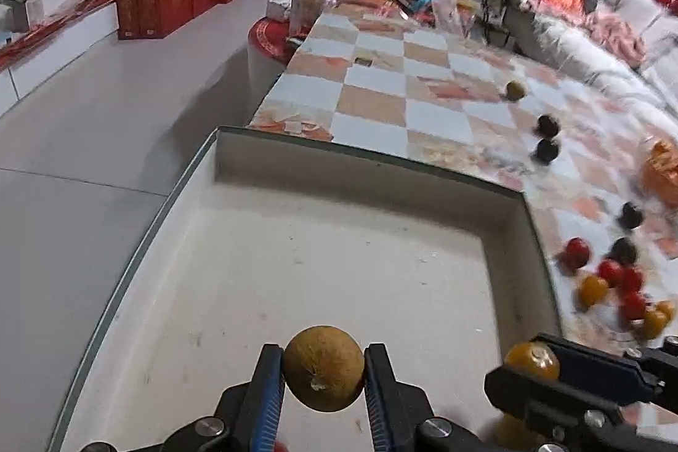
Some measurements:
From the camera's viewpoint, the farther of the shallow white tray located at (278, 235) and the tan round fruit located at (322, 358) is the shallow white tray.
The vector from the tan round fruit located at (322, 358) to the shallow white tray located at (278, 235) has a length of 12.3 cm.
In reality, the tan round fruit located at (322, 358) is 2.3 cm wide.
